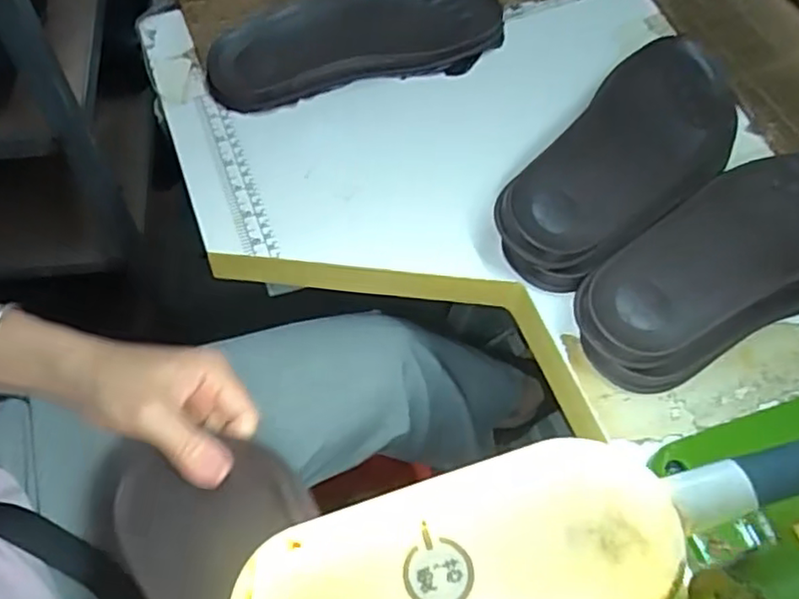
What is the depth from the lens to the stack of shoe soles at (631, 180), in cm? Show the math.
Opposite edges: (504, 256), (724, 78)
True span across the line of sight ≈ 20.9 cm
Apparent span = sqrt((724 - 504)^2 + (256 - 78)^2) = 283 px
Focal length ≈ 640 px
Distance = focal length * true span / apparent span = 640 * 20.9 / 283 = 47.3 cm
